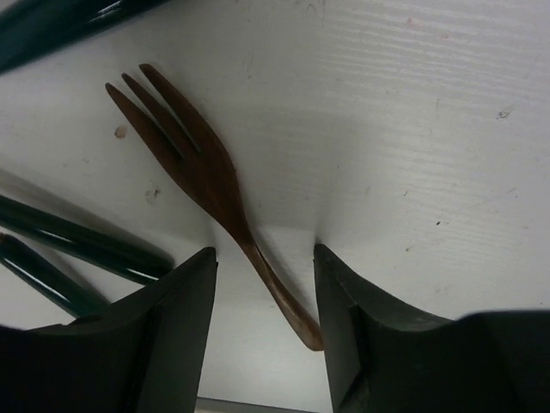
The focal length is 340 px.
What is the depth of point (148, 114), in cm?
11.5
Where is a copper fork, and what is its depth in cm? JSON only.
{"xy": [186, 145], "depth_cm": 11.9}
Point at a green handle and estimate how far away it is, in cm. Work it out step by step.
Pixel: (79, 301)
Edge pixels: (38, 291), (55, 267)
Size in the image = √((55 - 38)² + (291 - 267)²) = 29 px
Actual size ≈ 1.3 cm
Distance = focal length × actual size / size in the image = 340 × 1.3 / 29 = 15.2 cm
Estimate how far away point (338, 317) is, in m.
0.088
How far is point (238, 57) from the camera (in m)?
0.102
